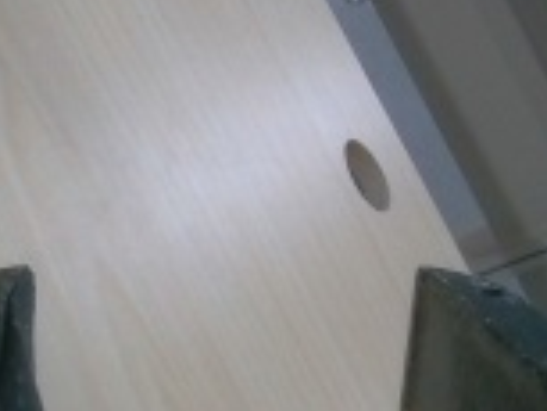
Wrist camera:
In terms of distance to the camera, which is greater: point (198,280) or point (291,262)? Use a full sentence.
Of point (198,280) and point (291,262), the more remote from the camera is point (291,262).

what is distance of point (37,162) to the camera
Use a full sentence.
Looking through the camera, point (37,162) is about 0.276 m away.

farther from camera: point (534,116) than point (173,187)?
yes

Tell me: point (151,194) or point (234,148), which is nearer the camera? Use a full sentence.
Measured from the camera, the closer of point (151,194) and point (234,148) is point (151,194).

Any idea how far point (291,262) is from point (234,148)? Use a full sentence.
Going straight from point (291,262) to point (234,148) covers 0.064 m.

